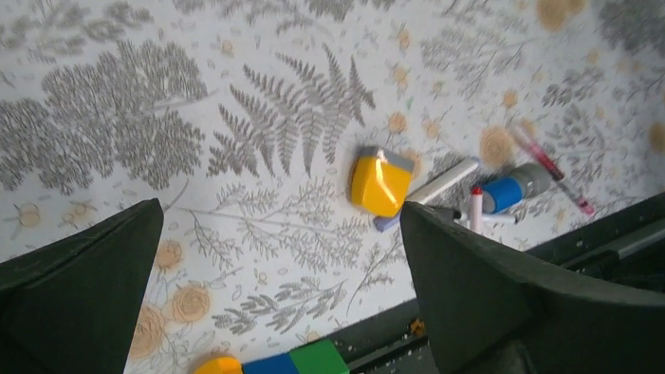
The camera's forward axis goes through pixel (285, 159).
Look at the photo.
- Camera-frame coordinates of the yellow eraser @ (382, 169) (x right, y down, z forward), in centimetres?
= (7.8, 0.8, 32.8)
